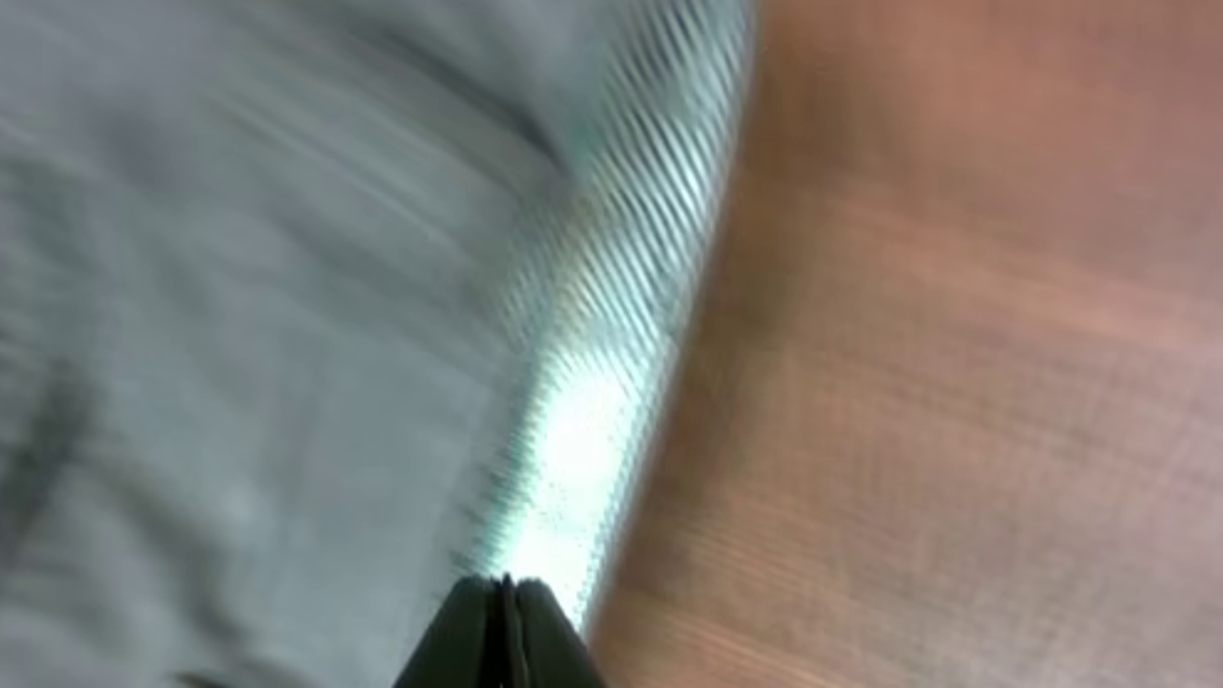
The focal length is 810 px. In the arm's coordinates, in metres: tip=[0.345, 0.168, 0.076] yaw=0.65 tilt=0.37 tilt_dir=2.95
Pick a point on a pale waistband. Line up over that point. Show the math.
Pale waistband: at (607, 374)
Spot straight below the gripper: (597, 419)
Gap right in the picture ≈ 0.001 m
Gap up in the picture ≈ 0.010 m
Picture right, in the arm's axes = (cos(yaw), sin(yaw)) = (cos(0.65), sin(0.65)) = (0.796, 0.605)
Picture up, in the arm's axes = (-sin(yaw), cos(yaw)) = (-0.605, 0.796)
Move = gap right * picture right + gap up * picture up = 0.001 * (0.796, 0.605) + 0.010 * (-0.605, 0.796) = (-0.005, 0.009) m
Goal = tip + move = (0.345, 0.168) + (-0.005, 0.009) = (0.340, 0.177) m
Distance to move = sqrt((-0.005)^2 + 0.009^2) = 0.010 m
Lined up already (within 0.02 m)? 0.010 < 0.02, so yes
